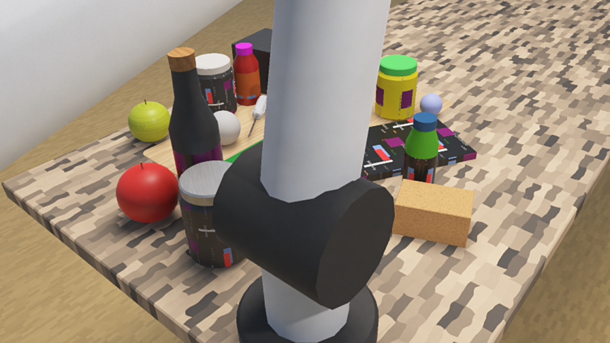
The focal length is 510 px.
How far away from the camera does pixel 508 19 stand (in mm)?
1349

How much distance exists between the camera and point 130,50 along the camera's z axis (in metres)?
0.216

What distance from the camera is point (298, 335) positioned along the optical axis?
0.469 metres

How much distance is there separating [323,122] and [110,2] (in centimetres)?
18.9

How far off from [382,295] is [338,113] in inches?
10.93

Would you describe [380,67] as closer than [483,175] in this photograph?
No

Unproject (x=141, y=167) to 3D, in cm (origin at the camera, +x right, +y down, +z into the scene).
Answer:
(-21.0, -0.6, 65.3)

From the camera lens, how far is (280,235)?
1.281ft

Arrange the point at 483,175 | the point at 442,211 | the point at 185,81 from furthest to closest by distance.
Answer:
1. the point at 483,175
2. the point at 442,211
3. the point at 185,81

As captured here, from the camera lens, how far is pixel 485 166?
773mm

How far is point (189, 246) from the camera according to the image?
0.604 m

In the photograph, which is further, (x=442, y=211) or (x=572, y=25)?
(x=572, y=25)

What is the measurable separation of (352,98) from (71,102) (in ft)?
0.668

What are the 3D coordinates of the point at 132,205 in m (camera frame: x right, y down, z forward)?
(-0.218, 0.043, 0.640)

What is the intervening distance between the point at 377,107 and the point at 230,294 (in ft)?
1.535

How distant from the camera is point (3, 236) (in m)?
1.769

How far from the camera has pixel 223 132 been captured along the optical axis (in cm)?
81.1
